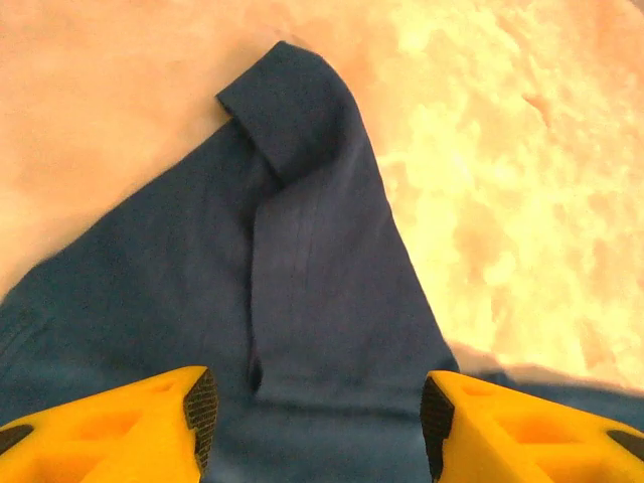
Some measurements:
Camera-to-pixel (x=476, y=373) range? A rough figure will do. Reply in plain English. Pixel (x=476, y=373) lies at roughly 22 cm from the camera.
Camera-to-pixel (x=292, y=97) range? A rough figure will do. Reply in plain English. Pixel (x=292, y=97) lies at roughly 17 cm from the camera.
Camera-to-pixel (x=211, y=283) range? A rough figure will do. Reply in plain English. Pixel (x=211, y=283) lies at roughly 16 cm from the camera.
